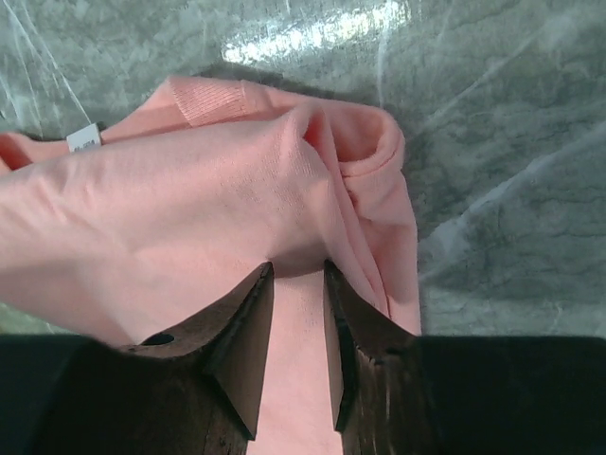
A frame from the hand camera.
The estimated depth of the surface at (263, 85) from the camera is 5 inches.
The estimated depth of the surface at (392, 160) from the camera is 4 inches.
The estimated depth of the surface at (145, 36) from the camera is 5 inches.
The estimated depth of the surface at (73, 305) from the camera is 9 inches.
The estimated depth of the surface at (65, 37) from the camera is 6 inches.
